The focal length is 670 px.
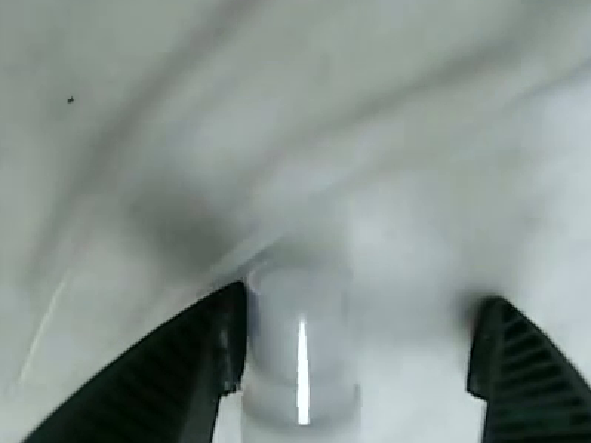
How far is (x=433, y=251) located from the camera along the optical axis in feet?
0.410

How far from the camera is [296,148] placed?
11.9 cm

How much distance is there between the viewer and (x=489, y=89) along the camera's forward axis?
0.112 metres

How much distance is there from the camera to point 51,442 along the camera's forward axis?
0.304 ft

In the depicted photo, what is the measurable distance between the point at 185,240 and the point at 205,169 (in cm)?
1.6

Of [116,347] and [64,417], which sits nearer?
[64,417]

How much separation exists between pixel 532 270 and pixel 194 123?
0.067 meters

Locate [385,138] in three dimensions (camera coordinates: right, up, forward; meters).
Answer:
(0.016, 0.015, 0.117)

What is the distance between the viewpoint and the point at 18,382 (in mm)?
151

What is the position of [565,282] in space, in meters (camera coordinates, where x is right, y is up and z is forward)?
(0.050, -0.011, 0.123)

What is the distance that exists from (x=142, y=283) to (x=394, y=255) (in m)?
0.051

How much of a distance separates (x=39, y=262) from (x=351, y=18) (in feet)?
0.258

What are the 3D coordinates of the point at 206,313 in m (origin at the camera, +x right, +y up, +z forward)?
(-0.016, -0.017, 0.122)

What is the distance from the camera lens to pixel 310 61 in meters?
0.112

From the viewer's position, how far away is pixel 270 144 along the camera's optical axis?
119 mm

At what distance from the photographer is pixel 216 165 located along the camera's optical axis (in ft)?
0.398

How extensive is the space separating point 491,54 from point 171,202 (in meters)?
0.062

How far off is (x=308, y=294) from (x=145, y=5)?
0.194ft

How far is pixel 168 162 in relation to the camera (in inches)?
4.80
